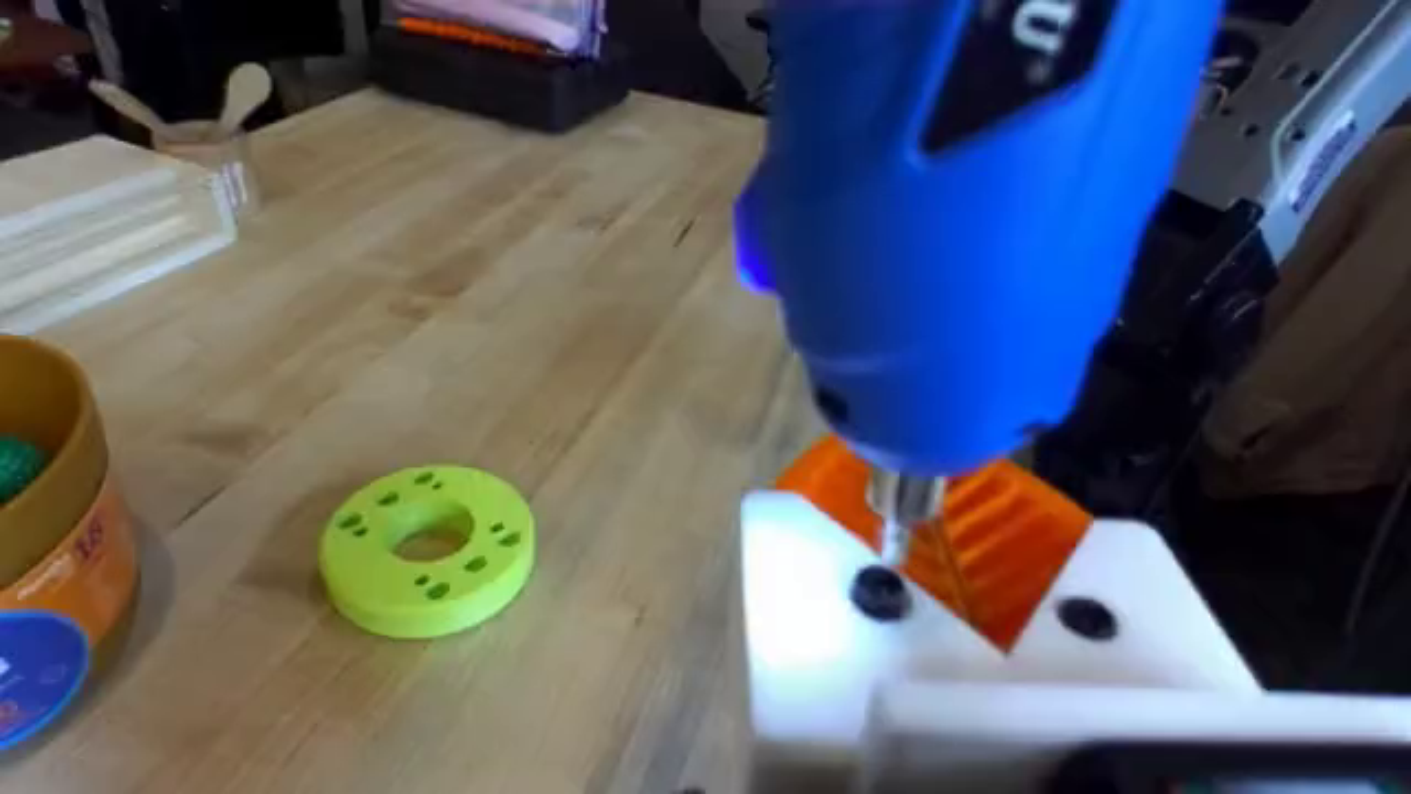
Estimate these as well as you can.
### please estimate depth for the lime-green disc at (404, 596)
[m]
Approximately 0.319 metres

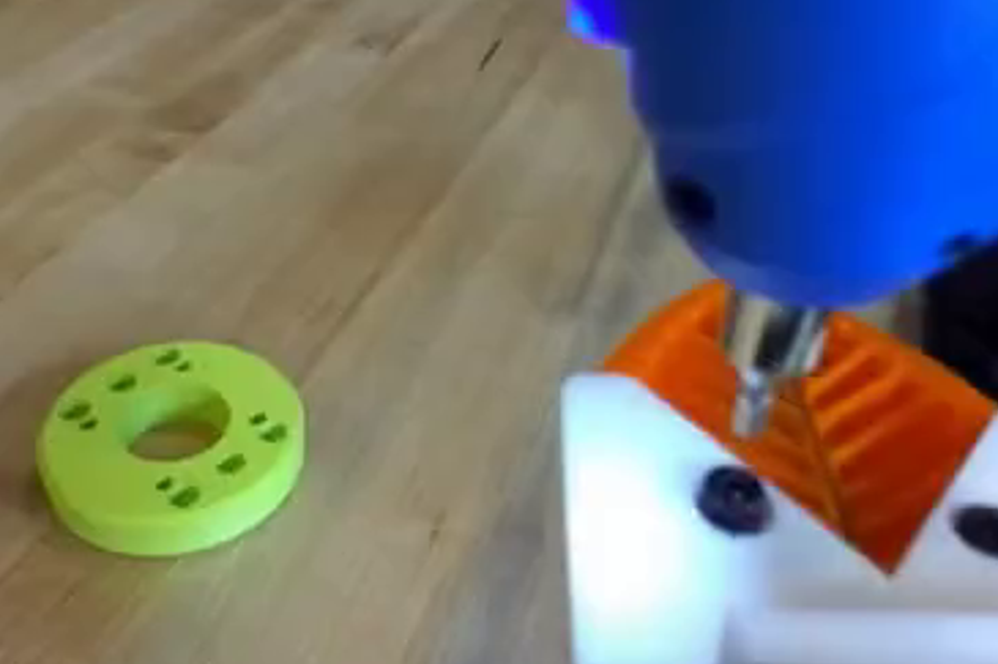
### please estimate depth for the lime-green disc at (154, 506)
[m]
Approximately 0.318 metres

